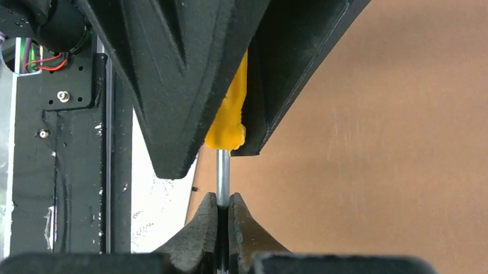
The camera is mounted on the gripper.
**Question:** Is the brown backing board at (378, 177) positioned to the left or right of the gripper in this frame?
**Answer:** right

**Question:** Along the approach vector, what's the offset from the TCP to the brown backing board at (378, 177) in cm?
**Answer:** 10.2

